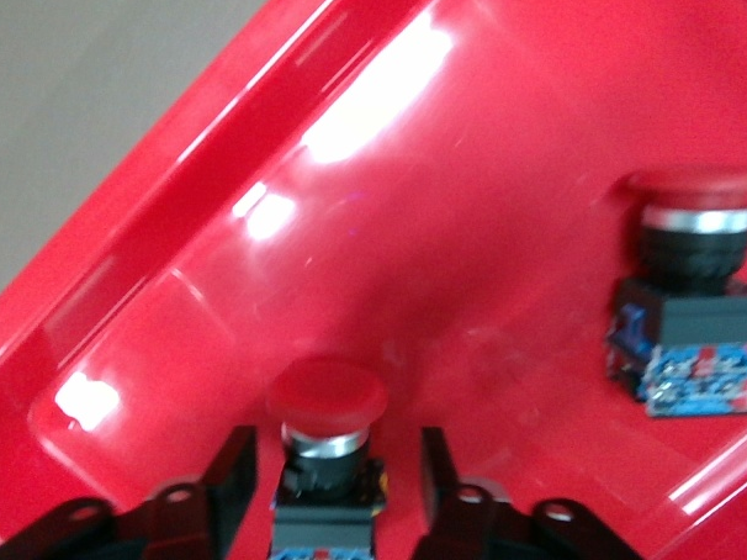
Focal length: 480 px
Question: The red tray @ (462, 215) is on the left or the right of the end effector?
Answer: For the red tray @ (462, 215), it's right.

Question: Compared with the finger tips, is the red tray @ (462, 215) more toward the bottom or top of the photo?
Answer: The red tray @ (462, 215) is nearer the top of the photo than the finger tips.

